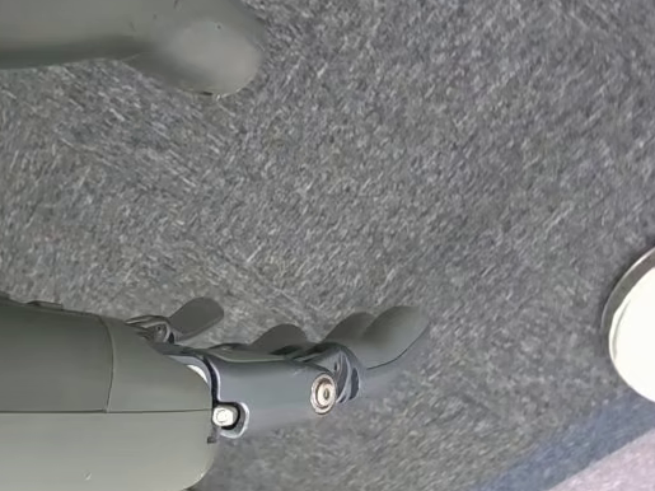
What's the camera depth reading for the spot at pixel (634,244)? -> 67.5 cm
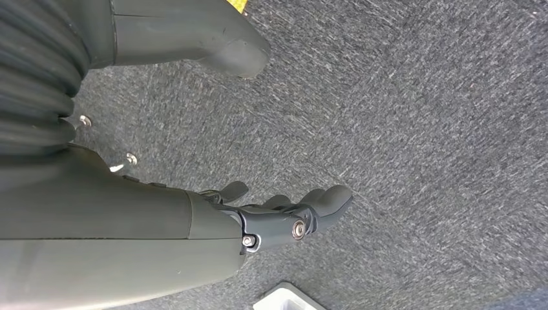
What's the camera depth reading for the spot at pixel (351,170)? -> 65.4 cm
